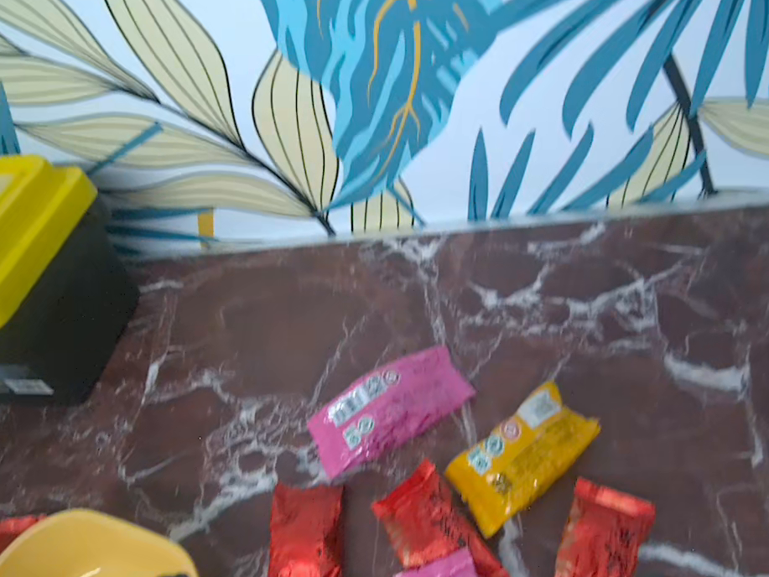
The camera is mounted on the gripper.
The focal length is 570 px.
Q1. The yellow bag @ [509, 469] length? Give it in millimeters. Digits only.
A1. 89

